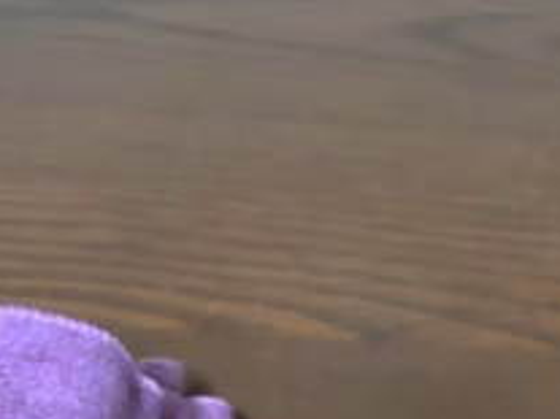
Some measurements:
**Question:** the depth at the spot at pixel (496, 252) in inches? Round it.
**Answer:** 14

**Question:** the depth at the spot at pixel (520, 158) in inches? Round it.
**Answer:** 16

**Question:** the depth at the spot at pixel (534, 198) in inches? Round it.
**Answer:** 15

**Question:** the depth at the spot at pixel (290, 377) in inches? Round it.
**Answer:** 12

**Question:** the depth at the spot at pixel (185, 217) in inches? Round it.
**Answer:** 15

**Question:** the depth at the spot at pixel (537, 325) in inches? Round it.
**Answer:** 13

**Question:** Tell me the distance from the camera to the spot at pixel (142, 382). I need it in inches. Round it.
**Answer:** 9

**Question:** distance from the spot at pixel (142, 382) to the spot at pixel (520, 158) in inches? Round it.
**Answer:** 9

